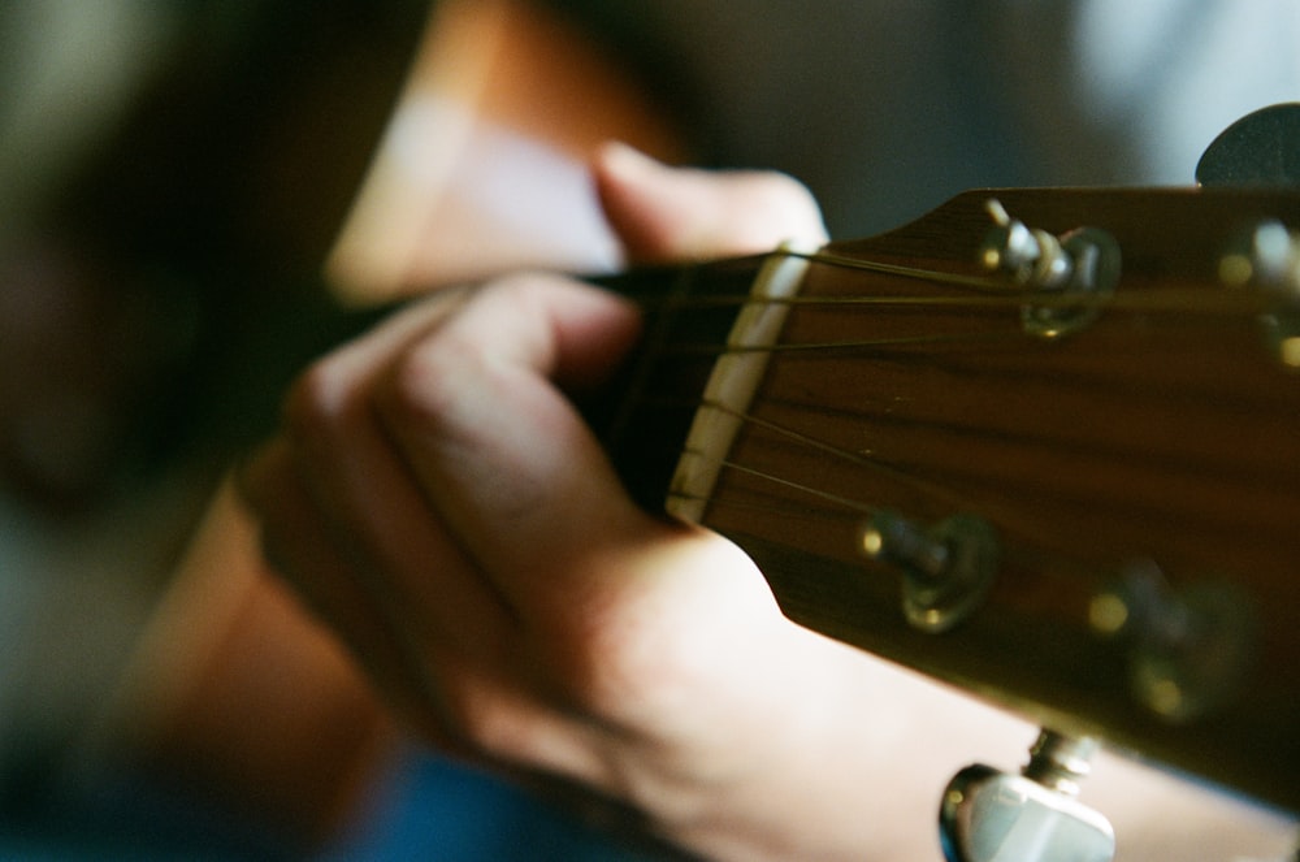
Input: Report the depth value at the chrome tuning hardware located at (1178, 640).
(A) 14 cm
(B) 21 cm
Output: (B)
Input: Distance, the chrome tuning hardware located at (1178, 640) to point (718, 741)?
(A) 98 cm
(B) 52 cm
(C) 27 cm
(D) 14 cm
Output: (D)
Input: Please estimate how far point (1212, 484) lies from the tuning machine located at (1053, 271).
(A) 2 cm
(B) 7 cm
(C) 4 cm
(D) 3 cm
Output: (C)
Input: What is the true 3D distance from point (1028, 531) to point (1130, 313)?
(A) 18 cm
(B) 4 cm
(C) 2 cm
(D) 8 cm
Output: (B)
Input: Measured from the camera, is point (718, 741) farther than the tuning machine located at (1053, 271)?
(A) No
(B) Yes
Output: (B)
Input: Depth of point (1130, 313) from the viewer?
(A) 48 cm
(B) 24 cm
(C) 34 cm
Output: (B)
